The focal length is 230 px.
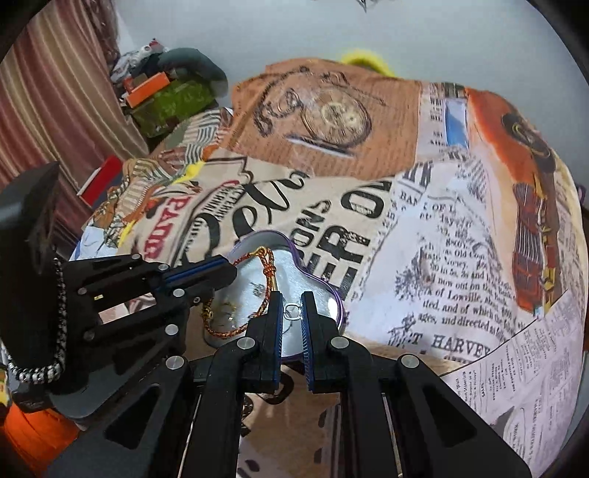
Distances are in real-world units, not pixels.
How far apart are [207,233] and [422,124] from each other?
17.38 inches

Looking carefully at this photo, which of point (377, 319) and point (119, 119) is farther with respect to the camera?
point (119, 119)

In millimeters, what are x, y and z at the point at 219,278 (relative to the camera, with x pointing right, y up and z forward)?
(-46, -24, 150)

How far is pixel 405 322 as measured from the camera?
0.463 ft

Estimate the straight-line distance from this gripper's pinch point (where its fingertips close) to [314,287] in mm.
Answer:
36

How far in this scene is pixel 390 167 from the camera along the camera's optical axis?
312 millimetres

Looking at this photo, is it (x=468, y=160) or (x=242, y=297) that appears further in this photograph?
(x=468, y=160)

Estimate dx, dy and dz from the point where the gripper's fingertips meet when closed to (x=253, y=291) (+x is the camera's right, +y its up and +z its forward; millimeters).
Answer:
(-26, 0, 38)

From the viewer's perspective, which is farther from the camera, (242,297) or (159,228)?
(159,228)

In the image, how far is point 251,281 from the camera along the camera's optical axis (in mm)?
172

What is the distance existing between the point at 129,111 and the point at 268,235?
5.443 ft

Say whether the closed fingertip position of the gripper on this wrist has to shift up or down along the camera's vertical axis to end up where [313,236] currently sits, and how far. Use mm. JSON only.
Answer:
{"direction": "up", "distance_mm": 42}

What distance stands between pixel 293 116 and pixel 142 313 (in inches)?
14.77

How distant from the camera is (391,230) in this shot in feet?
0.614

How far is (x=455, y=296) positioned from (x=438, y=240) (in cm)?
5.5

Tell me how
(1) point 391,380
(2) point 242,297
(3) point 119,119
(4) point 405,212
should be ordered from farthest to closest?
(3) point 119,119 → (4) point 405,212 → (2) point 242,297 → (1) point 391,380

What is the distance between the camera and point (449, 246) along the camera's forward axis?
0.527ft

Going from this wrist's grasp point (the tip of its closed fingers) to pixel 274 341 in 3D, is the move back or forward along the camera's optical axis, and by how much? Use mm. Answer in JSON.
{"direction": "back", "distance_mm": 48}

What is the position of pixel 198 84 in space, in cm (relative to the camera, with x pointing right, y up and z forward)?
(-59.1, 106.7, 116.3)

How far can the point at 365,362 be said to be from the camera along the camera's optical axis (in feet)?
0.210

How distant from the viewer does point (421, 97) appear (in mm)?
383

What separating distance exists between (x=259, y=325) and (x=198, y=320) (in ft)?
0.330

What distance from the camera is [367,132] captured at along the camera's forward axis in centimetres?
35.1

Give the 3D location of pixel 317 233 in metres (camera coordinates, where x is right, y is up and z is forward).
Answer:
(0.026, 0.008, 0.199)

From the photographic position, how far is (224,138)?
0.384m

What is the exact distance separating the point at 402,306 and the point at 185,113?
1.541 metres

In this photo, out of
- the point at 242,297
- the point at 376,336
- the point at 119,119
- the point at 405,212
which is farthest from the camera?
the point at 119,119
